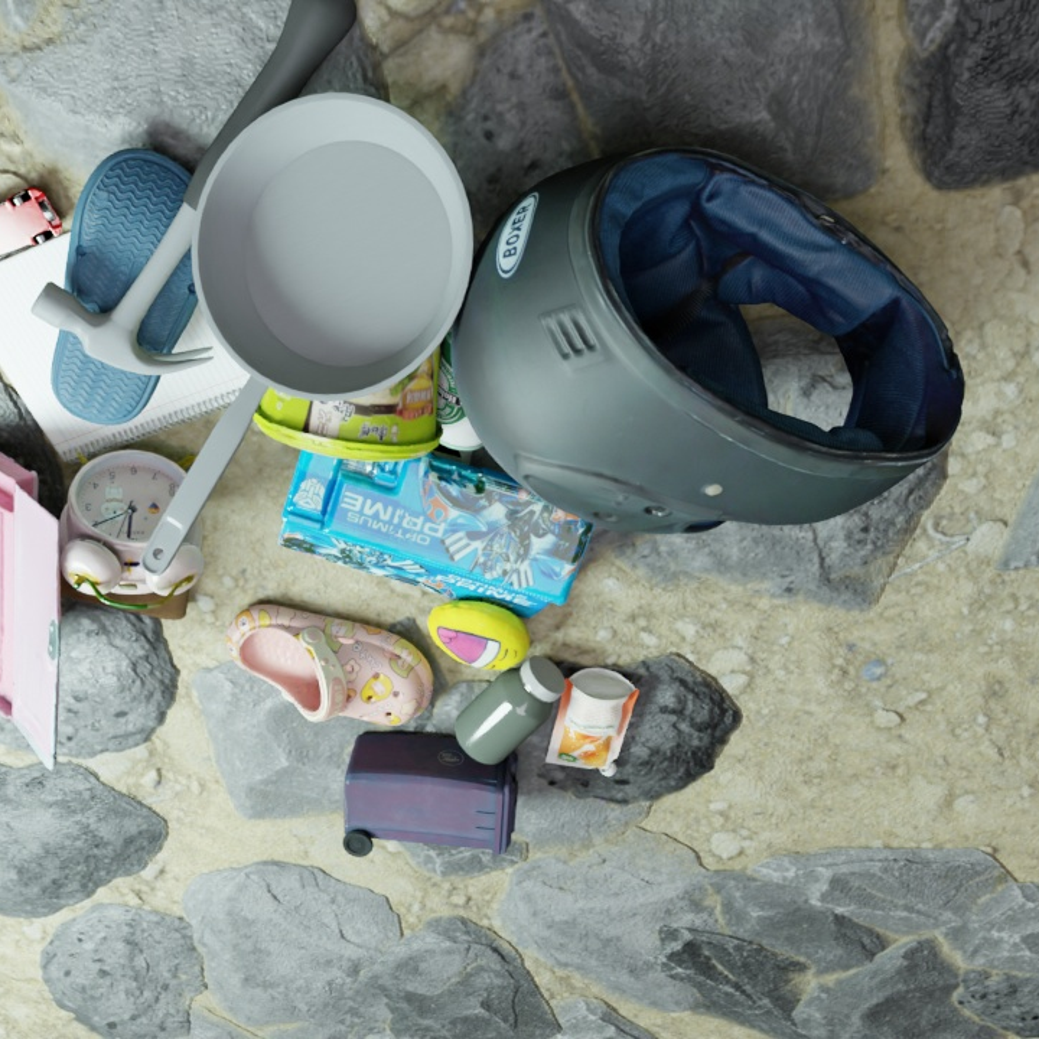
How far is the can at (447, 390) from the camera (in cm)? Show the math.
Edge pixels: (443, 342), (475, 450)
Real span ≈ 8.8 cm
Apparent span = sqrt((475 - 443)^2 + (450 - 342)^2) = 113 px
Focal length ≈ 1320 px
Depth = focal length * real span / apparent span = 1320 * 8.8 / 113 = 102.8 cm
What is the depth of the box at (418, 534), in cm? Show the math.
Edge pixels: (292, 478), (580, 568)
Real span ≈ 25.0 cm
Apparent span = sqrt((580 - 292)^2 + (568 - 478)^2) = 302 px
Depth = focal length * real span / apparent span = 1320 * 25.0 / 302 = 109.3 cm
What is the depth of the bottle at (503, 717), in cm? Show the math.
Edge pixels: (464, 753), (557, 665)
Real span ≈ 11.7 cm
Apparent span = sqrt((557 - 464)^2 + (753 - 665)^2) = 128 px
Depth = focal length * real span / apparent span = 1320 * 11.7 / 128 = 120.7 cm
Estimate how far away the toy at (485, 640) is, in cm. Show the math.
Edge pixels: (427, 621), (530, 647)
Real span ≈ 9.4 cm
Apparent span = sqrt((530 - 427)^2 + (647 - 621)^2) = 106 px
Depth = focal length * real span / apparent span = 1320 * 9.4 / 106 = 117.1 cm
